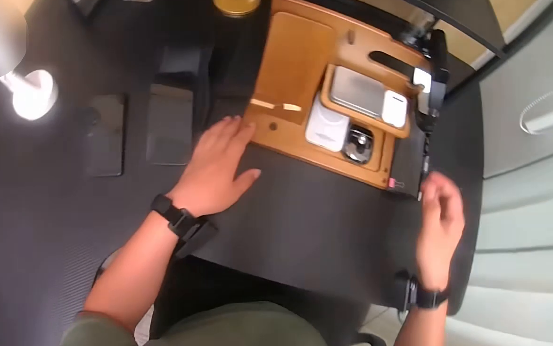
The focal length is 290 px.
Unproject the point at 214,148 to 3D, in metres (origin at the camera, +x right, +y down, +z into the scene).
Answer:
(-0.091, -0.036, 0.423)

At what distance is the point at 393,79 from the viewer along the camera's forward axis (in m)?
0.433

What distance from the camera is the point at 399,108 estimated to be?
434 millimetres

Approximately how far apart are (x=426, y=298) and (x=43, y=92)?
74.7 cm

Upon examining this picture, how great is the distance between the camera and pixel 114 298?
311 mm

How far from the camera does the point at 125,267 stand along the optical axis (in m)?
0.328

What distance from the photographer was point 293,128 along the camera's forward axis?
1.554 ft

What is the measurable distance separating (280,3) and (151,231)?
1.154 ft

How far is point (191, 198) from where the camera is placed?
0.374 metres

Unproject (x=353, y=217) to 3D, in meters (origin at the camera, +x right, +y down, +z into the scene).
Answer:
(0.137, 0.077, 0.495)

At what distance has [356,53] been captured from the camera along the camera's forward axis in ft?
1.342

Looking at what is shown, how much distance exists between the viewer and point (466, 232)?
1.644 ft

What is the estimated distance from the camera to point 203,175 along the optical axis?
39.1cm

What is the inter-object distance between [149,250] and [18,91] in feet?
1.435

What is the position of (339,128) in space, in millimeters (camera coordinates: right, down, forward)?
(107, -73, 478)
